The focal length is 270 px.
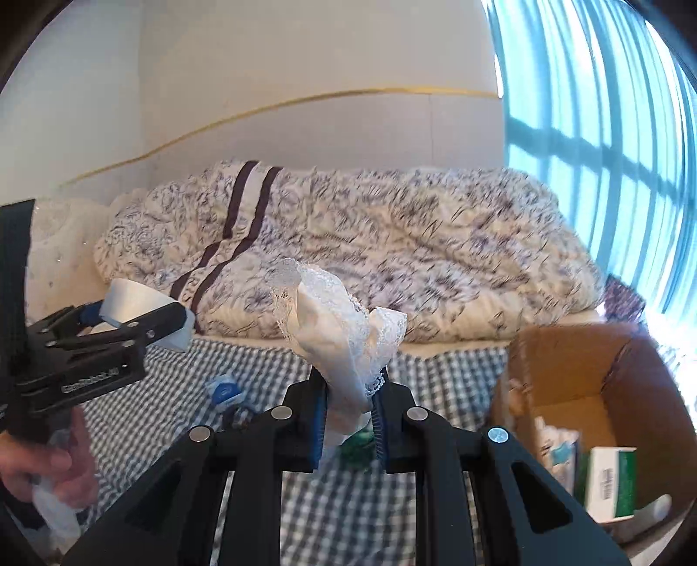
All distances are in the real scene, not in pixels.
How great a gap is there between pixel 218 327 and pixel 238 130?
1.053 meters

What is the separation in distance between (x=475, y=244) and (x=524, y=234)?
13.7cm

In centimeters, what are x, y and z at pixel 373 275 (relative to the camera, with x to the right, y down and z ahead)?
(5.2, -3.5, 54.9)

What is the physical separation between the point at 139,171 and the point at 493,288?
1.978m

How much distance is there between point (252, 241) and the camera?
30.24 inches

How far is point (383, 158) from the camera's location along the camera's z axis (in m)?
1.054

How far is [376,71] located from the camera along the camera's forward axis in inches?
33.51

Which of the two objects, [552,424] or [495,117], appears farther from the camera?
[495,117]

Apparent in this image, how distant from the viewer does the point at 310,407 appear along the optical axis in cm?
8.4

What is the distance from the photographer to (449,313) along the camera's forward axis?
0.447 metres

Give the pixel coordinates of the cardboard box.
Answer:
[610,370]

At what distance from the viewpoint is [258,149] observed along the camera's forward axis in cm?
111.3

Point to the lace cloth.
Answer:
(344, 322)

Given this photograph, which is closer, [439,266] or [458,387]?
[458,387]

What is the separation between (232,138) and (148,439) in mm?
1314

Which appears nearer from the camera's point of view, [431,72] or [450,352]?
[450,352]

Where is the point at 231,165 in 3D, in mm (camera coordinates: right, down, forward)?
(-425, -468, 844)

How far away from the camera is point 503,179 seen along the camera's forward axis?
1.964 ft

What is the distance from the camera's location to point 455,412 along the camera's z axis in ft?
1.081
